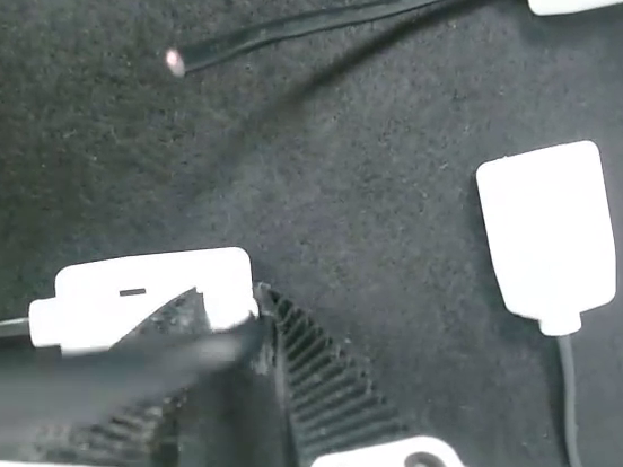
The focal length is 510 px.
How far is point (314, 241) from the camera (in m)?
0.152
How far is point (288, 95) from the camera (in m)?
0.151
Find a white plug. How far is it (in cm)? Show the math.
Location: (545, 209)
Edges: (535, 152), (568, 333)
Apparent size = √((568 - 535)² + (333 - 152)²) = 184 px
Actual size ≈ 5.6 cm
Distance from the camera = focal length · actual size / apparent size = 510 · 5.6 / 184 = 15.5 cm
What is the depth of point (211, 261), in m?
0.128
